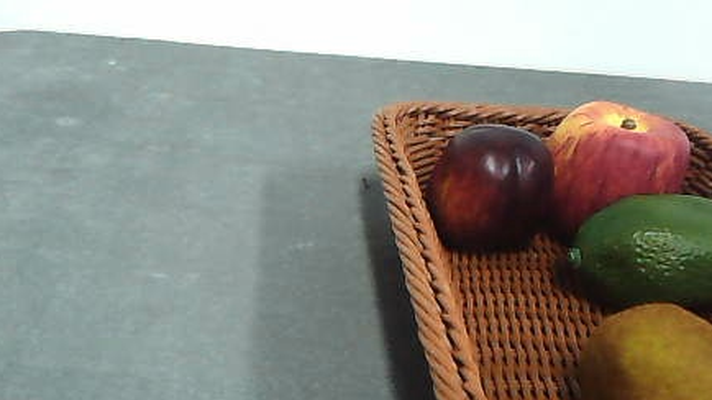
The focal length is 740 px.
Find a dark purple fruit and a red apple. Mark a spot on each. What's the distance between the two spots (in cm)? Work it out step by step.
Dark purple fruit: at (491, 184), depth ≈ 36.5 cm
Red apple: at (616, 158), depth ≈ 36.6 cm
Difference in the image plane ≈ 6.2 cm
Depth difference = 36.6 − 36.5 = 0.1 cm
Total distance = √(difference in the image plane² + depth difference²) = √(6.2² + 0.1²) = 6.2 cm
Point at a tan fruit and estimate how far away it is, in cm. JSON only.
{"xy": [681, 392], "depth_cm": 24.5}
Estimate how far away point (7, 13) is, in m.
0.688
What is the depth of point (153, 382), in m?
0.305
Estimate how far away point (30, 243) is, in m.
0.388
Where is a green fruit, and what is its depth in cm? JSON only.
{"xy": [665, 250], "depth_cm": 32.8}
